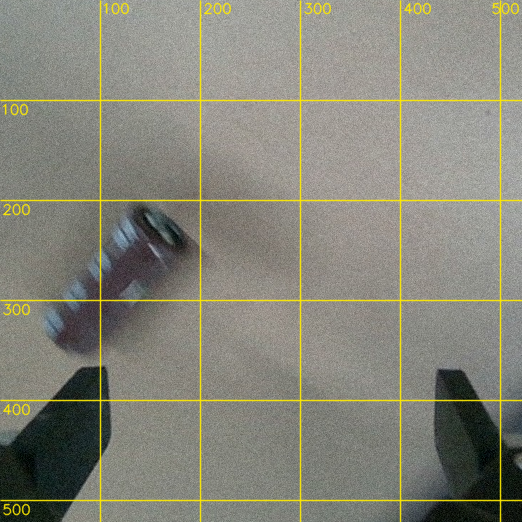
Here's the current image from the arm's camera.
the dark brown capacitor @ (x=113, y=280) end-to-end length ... 67 millimetres.
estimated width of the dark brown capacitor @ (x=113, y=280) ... 26 millimetres.
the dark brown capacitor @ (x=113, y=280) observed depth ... 218 millimetres.
